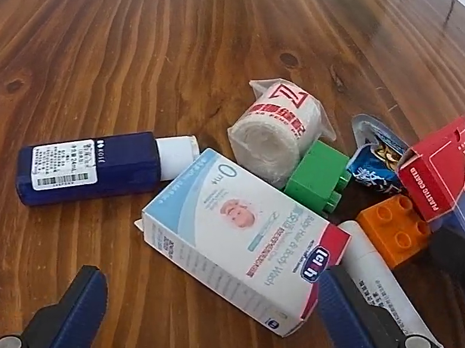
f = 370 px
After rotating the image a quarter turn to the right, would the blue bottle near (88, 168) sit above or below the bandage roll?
above

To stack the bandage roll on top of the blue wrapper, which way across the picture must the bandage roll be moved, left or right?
right

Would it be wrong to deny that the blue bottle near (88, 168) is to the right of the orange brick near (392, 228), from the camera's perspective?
no

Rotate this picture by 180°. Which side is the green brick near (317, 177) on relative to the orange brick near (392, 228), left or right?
right

